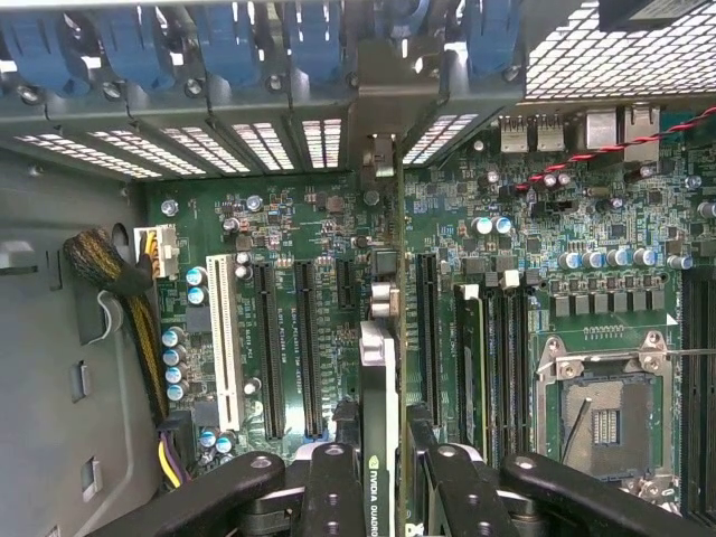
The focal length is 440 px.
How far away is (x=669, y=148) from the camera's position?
0.230 metres

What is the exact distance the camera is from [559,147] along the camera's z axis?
210 mm

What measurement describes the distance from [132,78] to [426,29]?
0.238 feet

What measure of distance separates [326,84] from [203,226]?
0.130 m

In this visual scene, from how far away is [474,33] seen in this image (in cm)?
10.1

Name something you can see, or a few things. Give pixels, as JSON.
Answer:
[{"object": "gpu", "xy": [377, 364]}]

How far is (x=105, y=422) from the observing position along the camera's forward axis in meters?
0.182

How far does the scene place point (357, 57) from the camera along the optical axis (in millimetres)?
111

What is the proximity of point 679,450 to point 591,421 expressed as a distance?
55 mm

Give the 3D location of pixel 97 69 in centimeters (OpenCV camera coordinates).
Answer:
(-6.3, -5.0, 10.6)

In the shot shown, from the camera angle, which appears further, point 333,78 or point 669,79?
point 669,79

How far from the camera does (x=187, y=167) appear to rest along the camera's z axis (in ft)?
0.618

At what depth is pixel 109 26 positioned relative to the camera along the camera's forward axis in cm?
9.3

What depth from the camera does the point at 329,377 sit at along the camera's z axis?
0.229m

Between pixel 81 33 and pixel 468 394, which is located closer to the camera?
pixel 81 33

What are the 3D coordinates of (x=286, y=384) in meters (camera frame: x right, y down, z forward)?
(-0.036, 0.057, 0.228)

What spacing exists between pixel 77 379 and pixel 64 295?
33 millimetres

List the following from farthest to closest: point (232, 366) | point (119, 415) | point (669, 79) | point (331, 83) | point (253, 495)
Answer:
point (232, 366) > point (119, 415) > point (669, 79) > point (331, 83) > point (253, 495)
